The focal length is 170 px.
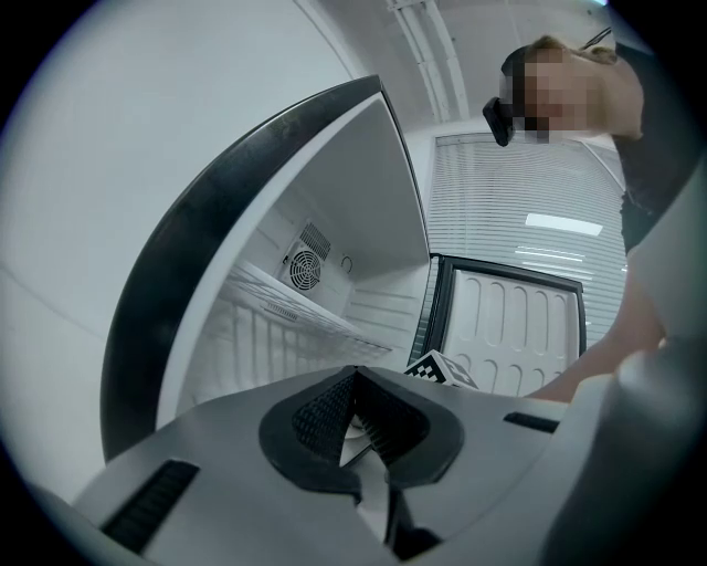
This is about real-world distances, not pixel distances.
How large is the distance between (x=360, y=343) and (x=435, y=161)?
104.1 centimetres

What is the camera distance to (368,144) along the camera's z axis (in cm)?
19.1

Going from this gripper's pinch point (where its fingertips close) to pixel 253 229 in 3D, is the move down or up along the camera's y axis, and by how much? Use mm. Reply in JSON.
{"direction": "up", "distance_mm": 75}

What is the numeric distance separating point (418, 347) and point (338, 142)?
403 millimetres

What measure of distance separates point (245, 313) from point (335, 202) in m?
0.26

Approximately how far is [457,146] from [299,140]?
1.28m

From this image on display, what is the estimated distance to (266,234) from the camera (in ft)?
0.86

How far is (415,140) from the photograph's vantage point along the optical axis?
3.136 feet

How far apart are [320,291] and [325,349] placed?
0.16 meters

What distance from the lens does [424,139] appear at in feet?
3.01

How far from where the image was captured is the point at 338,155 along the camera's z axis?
213 millimetres

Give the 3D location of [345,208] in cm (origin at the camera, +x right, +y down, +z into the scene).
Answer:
(-1.5, -15.0, 31.5)

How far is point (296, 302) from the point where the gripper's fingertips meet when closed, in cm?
7.3

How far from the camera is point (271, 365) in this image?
0.29m

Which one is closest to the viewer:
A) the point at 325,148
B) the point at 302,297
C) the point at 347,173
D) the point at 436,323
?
the point at 302,297

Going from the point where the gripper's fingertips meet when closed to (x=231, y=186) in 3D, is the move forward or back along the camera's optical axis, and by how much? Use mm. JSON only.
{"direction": "back", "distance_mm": 61}

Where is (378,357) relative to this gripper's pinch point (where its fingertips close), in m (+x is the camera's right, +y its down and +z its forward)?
(0.050, 0.115, 0.248)

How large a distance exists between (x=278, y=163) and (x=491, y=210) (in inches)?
30.14

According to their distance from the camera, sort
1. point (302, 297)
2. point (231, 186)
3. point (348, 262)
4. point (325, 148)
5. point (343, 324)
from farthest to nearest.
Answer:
point (348, 262)
point (325, 148)
point (343, 324)
point (302, 297)
point (231, 186)

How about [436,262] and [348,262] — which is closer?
[436,262]

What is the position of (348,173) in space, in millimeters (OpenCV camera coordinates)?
(-6, -178, 240)

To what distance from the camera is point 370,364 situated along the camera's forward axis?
358 mm

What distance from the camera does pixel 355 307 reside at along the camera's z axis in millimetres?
448

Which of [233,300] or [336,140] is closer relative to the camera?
[336,140]

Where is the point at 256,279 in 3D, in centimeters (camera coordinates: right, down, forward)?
(-6.5, -0.3, 10.4)

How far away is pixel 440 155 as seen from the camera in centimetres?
79.8
